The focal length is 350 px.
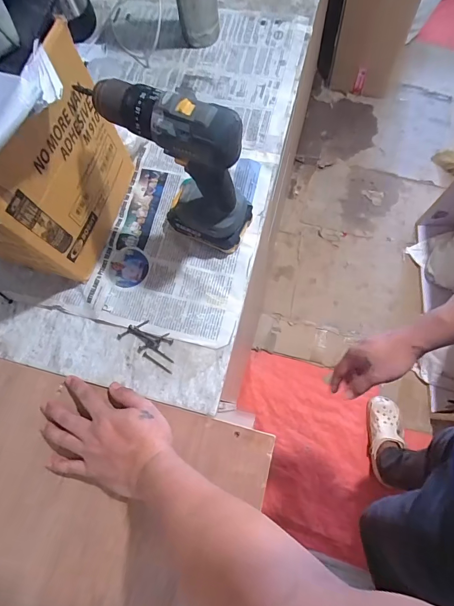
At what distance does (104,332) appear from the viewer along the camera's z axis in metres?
0.51

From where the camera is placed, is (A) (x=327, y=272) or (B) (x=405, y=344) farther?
(A) (x=327, y=272)

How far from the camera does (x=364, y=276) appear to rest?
1413 millimetres

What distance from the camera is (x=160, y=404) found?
18.21 inches

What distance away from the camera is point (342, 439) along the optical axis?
1269 mm

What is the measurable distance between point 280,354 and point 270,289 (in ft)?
0.86

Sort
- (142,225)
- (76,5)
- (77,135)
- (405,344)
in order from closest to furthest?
(77,135), (405,344), (142,225), (76,5)

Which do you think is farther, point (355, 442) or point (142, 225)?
point (355, 442)

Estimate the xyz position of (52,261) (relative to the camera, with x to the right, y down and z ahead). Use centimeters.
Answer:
(-22.7, -5.3, 45.1)

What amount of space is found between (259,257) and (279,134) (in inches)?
33.68

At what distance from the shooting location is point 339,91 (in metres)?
1.77

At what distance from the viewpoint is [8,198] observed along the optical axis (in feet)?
1.15

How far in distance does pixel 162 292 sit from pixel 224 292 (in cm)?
9.2

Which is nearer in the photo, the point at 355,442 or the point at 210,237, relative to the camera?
the point at 210,237

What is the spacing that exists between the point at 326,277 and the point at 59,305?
1.13 metres

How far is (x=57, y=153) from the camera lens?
39.3 centimetres

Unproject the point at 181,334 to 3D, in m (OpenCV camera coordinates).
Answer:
(-0.065, 0.044, 0.494)

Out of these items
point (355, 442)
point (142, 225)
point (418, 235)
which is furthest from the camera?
point (418, 235)

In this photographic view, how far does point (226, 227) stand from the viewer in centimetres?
46.9

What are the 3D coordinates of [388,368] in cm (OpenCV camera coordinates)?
(22.8, 9.2, 49.1)

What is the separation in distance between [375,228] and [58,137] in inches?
53.62

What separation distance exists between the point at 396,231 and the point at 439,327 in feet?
3.69

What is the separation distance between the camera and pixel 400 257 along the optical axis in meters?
1.41
